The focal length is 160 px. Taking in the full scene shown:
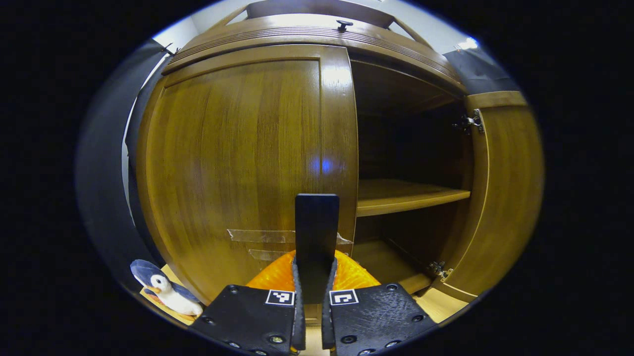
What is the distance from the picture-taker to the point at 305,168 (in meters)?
0.13

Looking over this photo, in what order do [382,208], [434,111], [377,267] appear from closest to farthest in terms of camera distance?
[382,208], [434,111], [377,267]

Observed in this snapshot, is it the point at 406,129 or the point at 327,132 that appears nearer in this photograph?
the point at 327,132

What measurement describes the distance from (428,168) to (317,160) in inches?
12.57

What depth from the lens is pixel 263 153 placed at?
12.7 centimetres

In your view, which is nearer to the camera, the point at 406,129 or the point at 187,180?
the point at 187,180

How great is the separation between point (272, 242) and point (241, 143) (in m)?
0.11

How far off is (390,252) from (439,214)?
242 mm

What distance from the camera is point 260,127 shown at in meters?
0.12

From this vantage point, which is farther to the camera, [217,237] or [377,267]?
[377,267]

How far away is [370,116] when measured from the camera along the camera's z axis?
455mm

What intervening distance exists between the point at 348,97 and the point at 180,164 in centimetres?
18.4

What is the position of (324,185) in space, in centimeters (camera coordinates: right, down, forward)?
(0.7, 0.4, 13.4)

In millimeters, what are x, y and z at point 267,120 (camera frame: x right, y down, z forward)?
(-42, -59, 123)

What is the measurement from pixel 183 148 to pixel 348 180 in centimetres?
17.0

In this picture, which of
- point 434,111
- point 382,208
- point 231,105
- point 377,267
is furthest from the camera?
point 377,267

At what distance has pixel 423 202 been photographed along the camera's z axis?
0.540 ft

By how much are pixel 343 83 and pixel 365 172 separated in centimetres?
39.0

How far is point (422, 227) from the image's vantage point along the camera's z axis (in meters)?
0.33

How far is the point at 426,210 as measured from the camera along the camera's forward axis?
1.044 ft

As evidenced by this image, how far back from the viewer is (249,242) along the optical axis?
0.14 metres

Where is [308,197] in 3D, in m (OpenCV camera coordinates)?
(-0.005, 0.013, 0.104)

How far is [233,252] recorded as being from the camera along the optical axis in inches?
5.45
